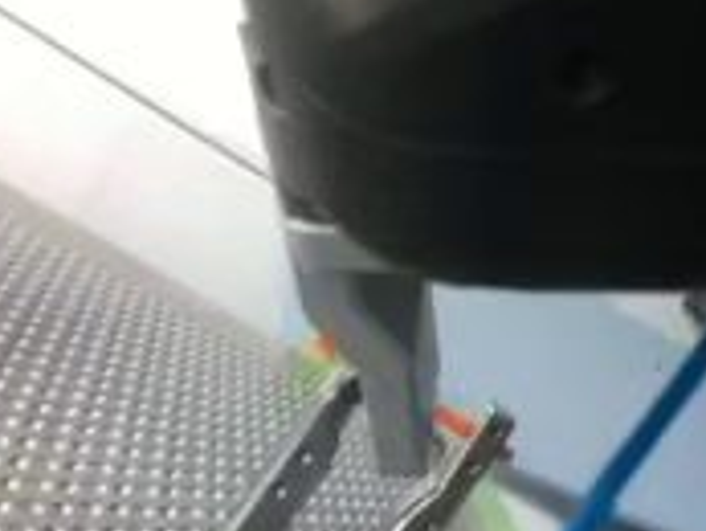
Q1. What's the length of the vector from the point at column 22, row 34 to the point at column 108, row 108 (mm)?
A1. Straight-line distance, the point at column 22, row 34 to the point at column 108, row 108: 97 mm.

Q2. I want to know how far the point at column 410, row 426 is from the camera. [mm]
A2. Measured from the camera, the point at column 410, row 426 is 156 mm away.

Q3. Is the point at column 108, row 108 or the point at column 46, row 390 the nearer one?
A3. Of the point at column 108, row 108 and the point at column 46, row 390, the one in front from the camera's view is the point at column 46, row 390.

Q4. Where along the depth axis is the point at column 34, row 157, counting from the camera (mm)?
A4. The depth of the point at column 34, row 157 is 1270 mm.

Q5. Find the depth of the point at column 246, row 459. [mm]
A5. Relative to the camera, the point at column 246, row 459 sits at a depth of 624 mm.

